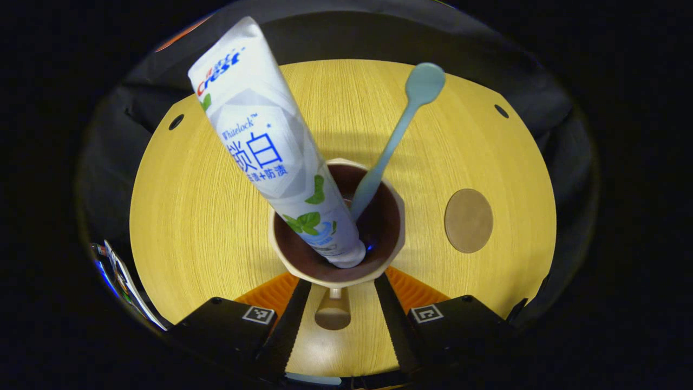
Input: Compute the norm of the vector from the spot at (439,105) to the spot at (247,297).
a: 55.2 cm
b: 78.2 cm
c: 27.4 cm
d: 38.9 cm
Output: d
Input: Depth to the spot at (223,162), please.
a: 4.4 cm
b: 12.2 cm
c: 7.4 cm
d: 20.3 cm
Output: d
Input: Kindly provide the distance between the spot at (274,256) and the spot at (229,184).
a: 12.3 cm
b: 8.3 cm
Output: a
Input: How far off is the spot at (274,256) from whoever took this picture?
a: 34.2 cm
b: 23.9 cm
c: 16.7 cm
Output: c
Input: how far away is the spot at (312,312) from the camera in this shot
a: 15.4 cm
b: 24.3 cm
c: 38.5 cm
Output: a
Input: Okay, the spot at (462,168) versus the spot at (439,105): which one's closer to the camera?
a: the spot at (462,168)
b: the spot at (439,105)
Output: a
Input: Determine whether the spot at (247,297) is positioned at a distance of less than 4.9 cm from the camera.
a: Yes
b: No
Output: b
